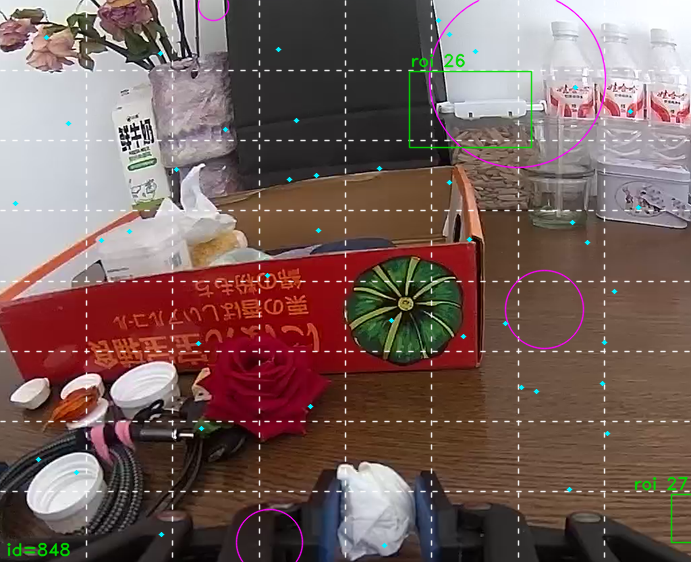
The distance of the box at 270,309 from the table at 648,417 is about 0.198 m.
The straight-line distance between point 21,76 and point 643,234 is 1.155 m.
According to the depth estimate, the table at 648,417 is 0.199 m from the camera.
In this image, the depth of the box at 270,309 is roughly 0.262 m.
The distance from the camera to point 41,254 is 1.027 m.
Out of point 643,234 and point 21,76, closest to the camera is point 643,234.
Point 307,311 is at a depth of 0.259 m.
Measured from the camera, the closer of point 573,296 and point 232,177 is point 573,296.
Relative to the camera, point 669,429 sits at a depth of 0.188 m.
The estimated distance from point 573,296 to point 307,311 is 0.192 m.
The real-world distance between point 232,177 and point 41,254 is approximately 0.653 m.
